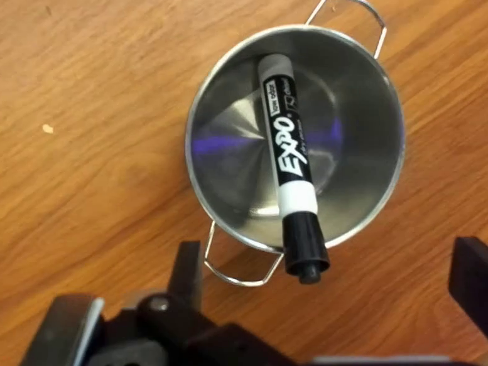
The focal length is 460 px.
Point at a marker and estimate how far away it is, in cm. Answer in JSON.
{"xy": [302, 235], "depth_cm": 18.2}
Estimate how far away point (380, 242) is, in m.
0.277
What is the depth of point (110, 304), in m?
0.260
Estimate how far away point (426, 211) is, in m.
0.277
